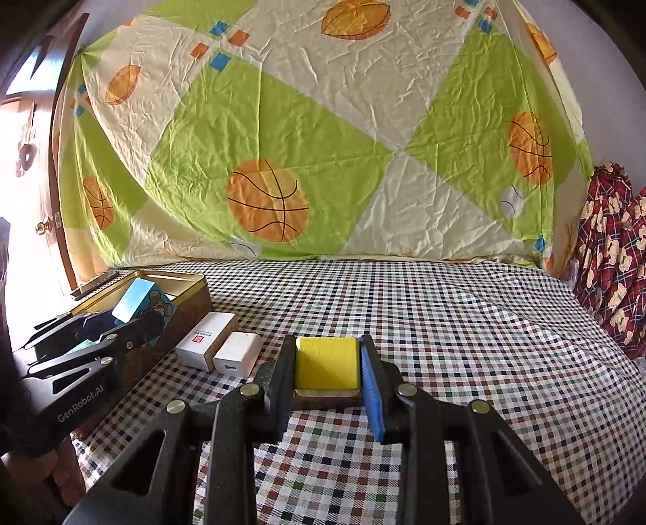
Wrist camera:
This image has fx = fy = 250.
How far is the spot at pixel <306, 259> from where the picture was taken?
48.7 centimetres
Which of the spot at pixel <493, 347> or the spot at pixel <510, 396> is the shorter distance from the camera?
the spot at pixel <510, 396>
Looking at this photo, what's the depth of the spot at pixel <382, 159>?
38.3 centimetres
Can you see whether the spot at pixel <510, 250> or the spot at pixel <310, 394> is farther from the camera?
the spot at pixel <510, 250>
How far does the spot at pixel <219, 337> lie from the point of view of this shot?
24.2 centimetres
